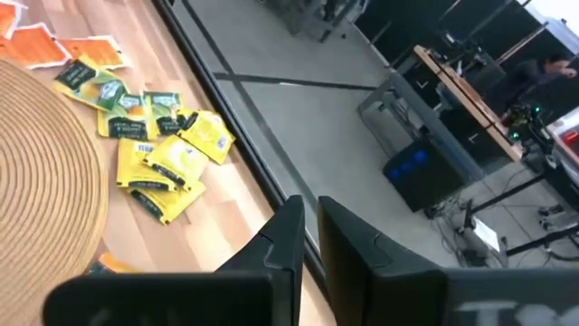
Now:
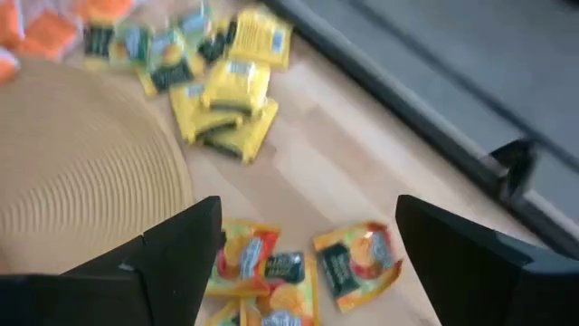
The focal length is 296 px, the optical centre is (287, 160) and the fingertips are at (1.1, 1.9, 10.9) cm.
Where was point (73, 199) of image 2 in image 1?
out of view
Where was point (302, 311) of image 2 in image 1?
out of view
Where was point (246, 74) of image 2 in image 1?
[189, 155]
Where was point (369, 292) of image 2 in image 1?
out of view
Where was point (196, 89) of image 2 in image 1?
[145, 147]
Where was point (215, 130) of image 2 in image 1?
[148, 185]
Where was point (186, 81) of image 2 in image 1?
[139, 139]
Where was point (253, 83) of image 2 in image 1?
[192, 164]
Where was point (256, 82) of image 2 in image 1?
[194, 164]
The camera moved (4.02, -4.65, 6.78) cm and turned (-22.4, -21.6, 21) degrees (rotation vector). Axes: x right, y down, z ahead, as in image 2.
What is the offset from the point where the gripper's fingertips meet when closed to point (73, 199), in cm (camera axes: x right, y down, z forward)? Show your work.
Match in image 1: out of view, so can't triangulate
Depth ≈ 26.2 cm
Right of the camera ≈ -19.2 cm
Down from the camera ≈ 3.5 cm
From the fingertips = (right, down, depth) − fingertips = (-19.2, 3.5, 26.2) − (1.1, 1.9, 10.9) = (-20.3, 1.6, 15.3) cm
Between the fingers? no
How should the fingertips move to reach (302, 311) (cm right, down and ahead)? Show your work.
Match in image 1: out of view, so can't triangulate
Depth ≈ 23.6 cm
Right of the camera ≈ 1.2 cm
Down from the camera ≈ 12.2 cm
From the fingertips = (right, down, depth) − fingertips = (1.2, 12.2, 23.6) − (1.1, 1.9, 10.9) = (0.1, 10.3, 12.7) cm
Between the fingers? no
